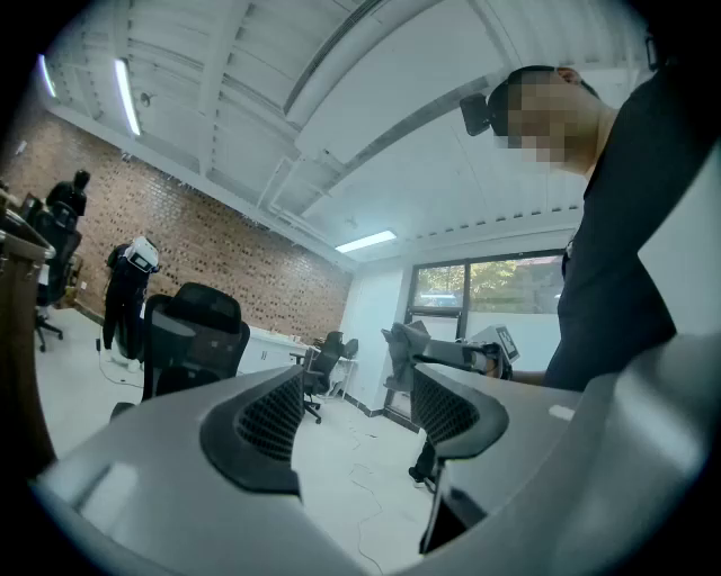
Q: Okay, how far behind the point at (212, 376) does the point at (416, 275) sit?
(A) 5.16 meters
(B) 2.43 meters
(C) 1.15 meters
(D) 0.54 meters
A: B
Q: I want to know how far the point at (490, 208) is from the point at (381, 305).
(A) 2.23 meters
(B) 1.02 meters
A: A
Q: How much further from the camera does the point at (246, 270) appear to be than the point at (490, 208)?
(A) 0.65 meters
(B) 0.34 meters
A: A
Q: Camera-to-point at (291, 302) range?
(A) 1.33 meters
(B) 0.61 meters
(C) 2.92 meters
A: C
